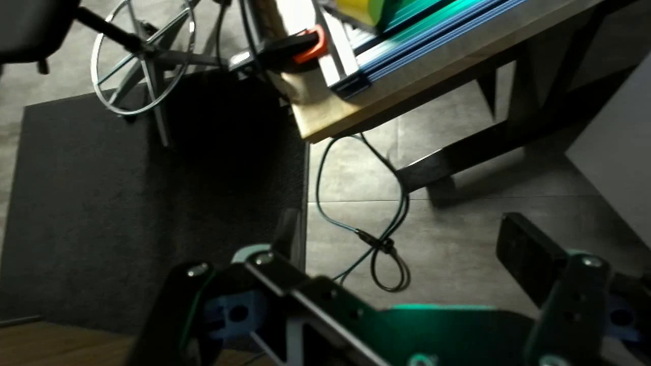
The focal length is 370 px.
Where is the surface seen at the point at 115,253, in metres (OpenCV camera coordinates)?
(-0.884, 0.286, 1.550)

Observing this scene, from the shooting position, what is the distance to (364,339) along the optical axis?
75 mm

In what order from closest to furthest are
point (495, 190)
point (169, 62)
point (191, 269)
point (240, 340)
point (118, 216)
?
point (191, 269)
point (495, 190)
point (240, 340)
point (169, 62)
point (118, 216)

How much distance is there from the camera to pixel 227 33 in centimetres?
146.6

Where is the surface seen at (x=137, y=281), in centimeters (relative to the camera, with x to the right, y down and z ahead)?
(-75.5, 38.5, 148.0)

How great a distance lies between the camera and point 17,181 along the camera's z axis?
6.214ft

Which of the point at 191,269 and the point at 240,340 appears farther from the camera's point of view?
the point at 240,340

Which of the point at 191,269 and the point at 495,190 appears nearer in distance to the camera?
the point at 191,269

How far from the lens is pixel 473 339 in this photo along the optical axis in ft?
0.28

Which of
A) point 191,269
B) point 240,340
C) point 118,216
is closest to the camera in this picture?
point 191,269

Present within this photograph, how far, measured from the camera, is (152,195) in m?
1.51

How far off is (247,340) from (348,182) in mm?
611

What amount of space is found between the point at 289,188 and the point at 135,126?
0.81m

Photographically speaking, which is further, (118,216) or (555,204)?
(118,216)

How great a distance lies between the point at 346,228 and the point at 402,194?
203 millimetres

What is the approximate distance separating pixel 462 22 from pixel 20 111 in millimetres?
2390

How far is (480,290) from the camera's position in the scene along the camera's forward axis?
994mm

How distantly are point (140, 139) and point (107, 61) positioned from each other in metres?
0.47

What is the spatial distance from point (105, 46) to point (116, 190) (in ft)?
2.33

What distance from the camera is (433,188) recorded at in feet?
3.53

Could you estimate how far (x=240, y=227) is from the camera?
1.32 meters

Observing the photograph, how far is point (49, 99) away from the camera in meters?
1.88

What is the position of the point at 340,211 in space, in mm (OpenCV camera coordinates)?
(39, 85, 1186)
